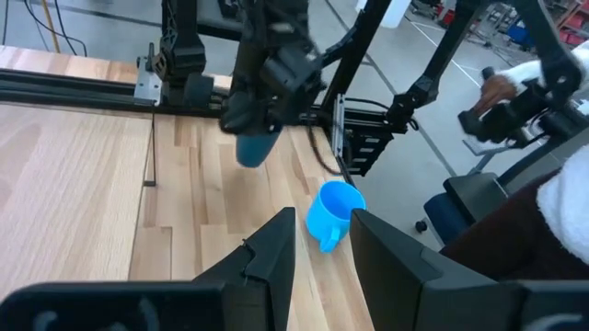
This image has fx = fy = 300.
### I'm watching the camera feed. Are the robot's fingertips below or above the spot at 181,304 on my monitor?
above

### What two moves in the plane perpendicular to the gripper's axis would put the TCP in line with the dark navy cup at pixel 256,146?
8cm left and 8cm down

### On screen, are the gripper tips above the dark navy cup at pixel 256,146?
no

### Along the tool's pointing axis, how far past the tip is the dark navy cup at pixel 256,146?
about 38cm

